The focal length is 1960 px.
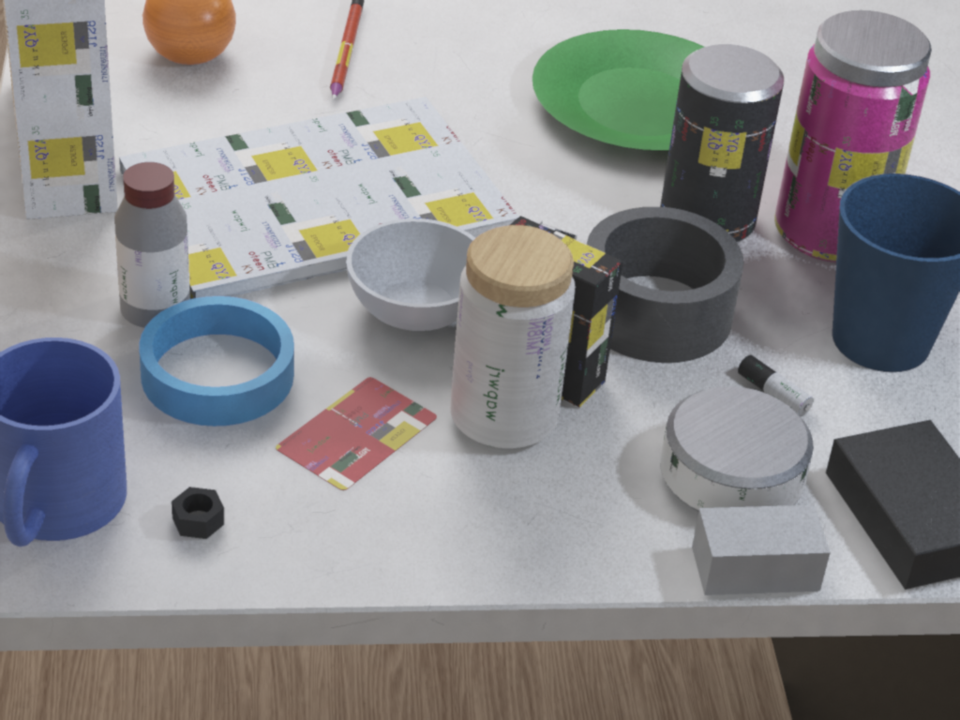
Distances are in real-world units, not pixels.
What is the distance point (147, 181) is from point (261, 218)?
0.137 metres

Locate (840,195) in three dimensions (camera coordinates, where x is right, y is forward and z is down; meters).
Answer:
(0.233, 1.270, -0.106)

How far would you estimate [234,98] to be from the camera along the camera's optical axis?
1.412 metres

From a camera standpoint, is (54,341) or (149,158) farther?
(149,158)

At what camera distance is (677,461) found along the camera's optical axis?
1.112 m

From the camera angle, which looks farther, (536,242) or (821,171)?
(821,171)

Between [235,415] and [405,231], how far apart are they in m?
0.184

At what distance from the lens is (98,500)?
1.066 meters

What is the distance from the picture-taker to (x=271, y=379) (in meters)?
1.147

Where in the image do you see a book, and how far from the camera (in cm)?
(319, 192), 131.2 cm

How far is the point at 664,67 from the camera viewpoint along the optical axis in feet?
4.832

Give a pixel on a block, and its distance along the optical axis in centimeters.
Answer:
[760, 549], 105.9 centimeters

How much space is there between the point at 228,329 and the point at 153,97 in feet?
0.892

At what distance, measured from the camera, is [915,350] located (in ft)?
3.991

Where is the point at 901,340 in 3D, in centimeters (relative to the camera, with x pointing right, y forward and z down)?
(25.9, 120.7, -1.2)

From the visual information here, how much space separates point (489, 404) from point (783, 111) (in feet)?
1.459

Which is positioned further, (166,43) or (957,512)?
(166,43)

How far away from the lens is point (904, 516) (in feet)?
3.574

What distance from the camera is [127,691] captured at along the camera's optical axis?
7.074 feet
